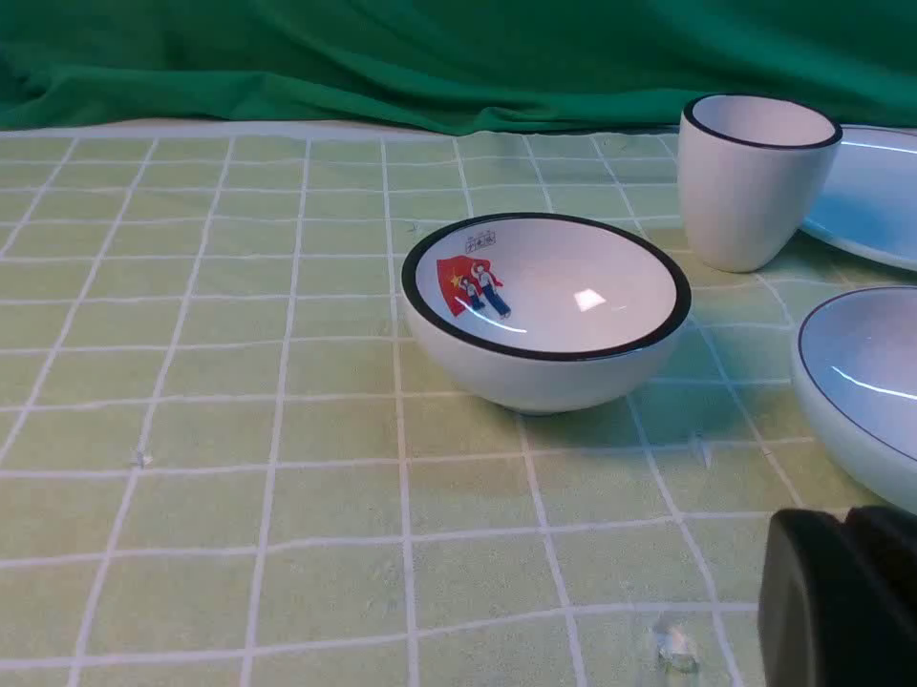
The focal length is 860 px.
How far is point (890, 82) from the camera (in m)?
0.63
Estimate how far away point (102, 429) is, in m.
0.32
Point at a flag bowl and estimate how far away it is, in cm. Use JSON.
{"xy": [547, 305], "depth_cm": 37.9}
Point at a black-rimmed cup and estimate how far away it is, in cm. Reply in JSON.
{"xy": [757, 182], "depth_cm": 40.4}
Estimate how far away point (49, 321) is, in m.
0.38
